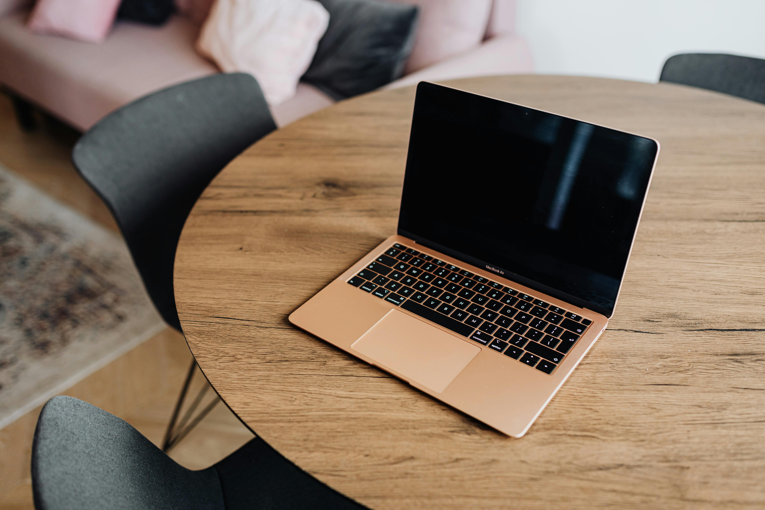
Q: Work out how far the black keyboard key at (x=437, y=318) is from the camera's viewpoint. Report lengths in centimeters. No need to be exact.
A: About 79 cm.
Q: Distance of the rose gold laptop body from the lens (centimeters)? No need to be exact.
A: About 76 cm.
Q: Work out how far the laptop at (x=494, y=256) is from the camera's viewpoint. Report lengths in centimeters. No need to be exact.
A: About 84 cm.
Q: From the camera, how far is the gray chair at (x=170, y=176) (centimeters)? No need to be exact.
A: About 118 cm.
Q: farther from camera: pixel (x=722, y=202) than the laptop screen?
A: Yes.
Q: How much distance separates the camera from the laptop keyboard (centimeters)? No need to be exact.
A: About 80 cm.
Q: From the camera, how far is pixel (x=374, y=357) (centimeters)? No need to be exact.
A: About 75 cm.
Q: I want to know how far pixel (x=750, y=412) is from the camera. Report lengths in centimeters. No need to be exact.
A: About 70 cm.
